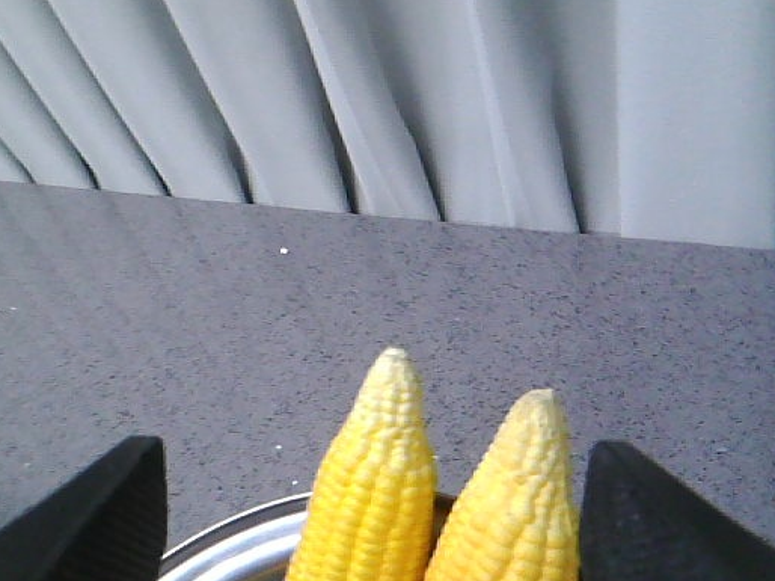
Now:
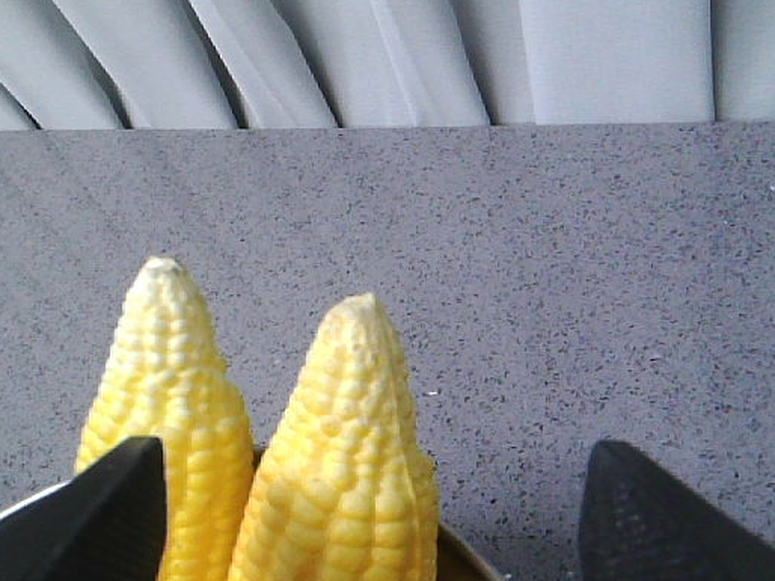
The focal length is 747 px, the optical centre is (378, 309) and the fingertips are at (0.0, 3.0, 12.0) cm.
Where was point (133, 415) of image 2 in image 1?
[369, 456]
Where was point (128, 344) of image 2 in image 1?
[371, 406]
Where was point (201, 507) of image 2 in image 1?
[407, 527]
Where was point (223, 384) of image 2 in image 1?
[425, 440]
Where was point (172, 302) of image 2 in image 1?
[404, 380]
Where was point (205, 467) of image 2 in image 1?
[413, 498]
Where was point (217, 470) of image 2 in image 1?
[420, 501]
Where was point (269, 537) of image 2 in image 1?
[470, 551]
